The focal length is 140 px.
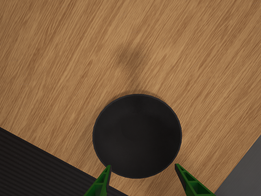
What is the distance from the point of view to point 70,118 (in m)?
0.320

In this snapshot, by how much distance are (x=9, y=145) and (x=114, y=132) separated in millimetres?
1069

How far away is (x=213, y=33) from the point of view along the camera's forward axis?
0.977 feet

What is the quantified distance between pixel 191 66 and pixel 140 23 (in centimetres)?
14.5

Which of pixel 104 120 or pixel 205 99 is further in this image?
pixel 205 99

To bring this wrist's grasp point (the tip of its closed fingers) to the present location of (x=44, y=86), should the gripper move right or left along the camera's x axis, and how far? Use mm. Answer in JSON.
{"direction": "left", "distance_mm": 206}

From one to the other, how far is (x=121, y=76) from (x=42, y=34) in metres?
0.188

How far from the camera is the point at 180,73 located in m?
0.309

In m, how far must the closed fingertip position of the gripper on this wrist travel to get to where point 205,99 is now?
0.237

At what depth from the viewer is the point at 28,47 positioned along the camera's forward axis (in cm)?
29.5

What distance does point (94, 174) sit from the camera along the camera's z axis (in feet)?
1.125

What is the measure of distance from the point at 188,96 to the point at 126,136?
170mm

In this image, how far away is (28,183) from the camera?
3.349 ft

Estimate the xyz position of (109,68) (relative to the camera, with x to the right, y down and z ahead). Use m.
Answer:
(-0.046, -0.064, 0.305)

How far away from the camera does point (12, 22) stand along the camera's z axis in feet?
0.940

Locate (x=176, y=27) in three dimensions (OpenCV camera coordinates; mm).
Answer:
(98, -149, 294)

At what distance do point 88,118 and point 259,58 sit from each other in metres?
0.407

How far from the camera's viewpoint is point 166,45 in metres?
0.300

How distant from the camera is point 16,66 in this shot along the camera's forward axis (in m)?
0.300

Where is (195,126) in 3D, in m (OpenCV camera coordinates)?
(0.153, 0.066, 0.329)

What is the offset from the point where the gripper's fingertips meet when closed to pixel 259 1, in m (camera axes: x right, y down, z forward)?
(0.254, -0.280, 0.129)

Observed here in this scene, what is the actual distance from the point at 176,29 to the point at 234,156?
33.0 centimetres
